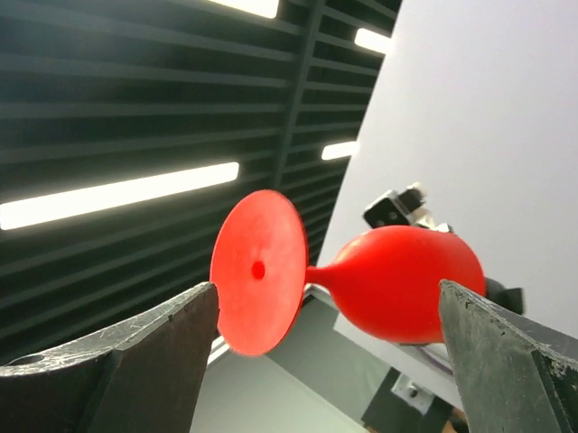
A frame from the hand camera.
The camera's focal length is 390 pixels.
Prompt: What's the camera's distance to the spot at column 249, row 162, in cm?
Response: 242.8 cm

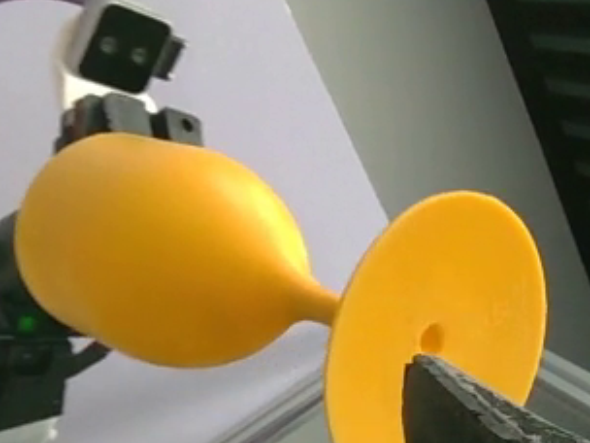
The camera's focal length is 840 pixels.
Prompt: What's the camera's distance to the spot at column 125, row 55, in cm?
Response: 41.4 cm

